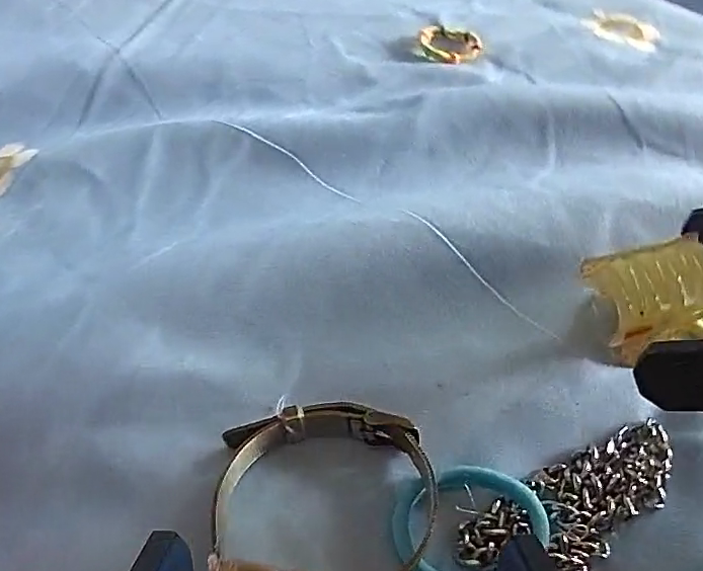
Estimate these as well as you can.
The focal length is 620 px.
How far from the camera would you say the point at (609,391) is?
0.171m, roughly.
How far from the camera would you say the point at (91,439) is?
0.169m, roughly.
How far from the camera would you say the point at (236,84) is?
0.279m, roughly.
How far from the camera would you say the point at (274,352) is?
0.182m, roughly.
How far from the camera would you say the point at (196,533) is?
0.153m, roughly.
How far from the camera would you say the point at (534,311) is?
0.187m, roughly.
